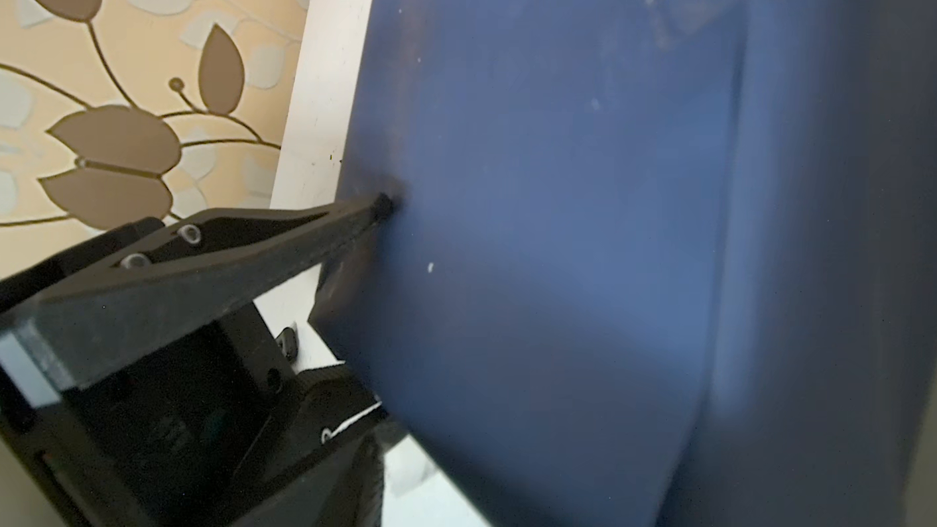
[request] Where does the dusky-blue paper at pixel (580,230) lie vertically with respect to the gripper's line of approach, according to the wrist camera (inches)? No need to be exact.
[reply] 2 inches up.
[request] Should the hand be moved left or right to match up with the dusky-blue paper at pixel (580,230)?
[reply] Right.
